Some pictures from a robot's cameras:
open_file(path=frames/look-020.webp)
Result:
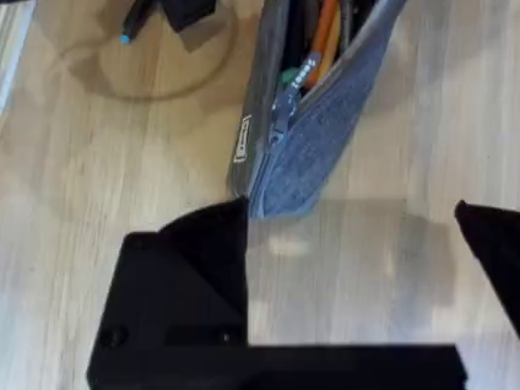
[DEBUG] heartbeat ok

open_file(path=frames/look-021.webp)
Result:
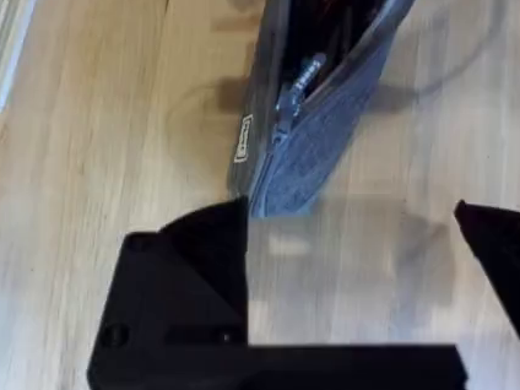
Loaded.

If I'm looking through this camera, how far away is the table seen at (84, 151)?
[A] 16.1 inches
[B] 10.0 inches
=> [A] 16.1 inches
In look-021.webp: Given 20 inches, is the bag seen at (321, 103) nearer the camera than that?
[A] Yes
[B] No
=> [A] Yes
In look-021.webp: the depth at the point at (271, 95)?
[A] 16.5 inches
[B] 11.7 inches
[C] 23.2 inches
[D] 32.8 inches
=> [B] 11.7 inches
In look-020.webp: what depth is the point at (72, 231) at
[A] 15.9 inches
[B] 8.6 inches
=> [A] 15.9 inches
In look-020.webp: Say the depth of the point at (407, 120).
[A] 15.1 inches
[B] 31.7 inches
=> [A] 15.1 inches
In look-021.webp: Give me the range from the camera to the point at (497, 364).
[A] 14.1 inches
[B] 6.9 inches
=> [A] 14.1 inches
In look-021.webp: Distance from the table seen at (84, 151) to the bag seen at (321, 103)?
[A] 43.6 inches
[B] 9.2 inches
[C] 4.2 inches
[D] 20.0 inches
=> [B] 9.2 inches
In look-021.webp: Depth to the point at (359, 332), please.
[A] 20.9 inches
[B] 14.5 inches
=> [B] 14.5 inches
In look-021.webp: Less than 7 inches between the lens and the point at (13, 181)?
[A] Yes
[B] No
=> [B] No
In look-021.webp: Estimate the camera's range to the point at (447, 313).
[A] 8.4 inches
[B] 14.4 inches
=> [B] 14.4 inches
